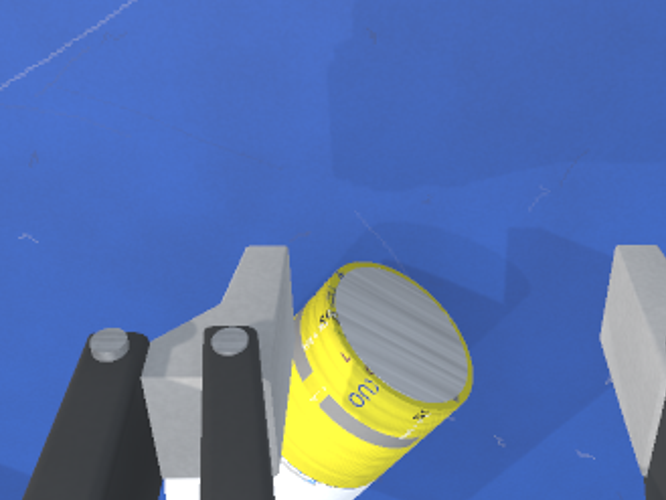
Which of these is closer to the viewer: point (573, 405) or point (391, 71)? Point (391, 71)
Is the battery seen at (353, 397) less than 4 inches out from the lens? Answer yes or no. No
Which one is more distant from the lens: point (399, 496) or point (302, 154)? Point (399, 496)
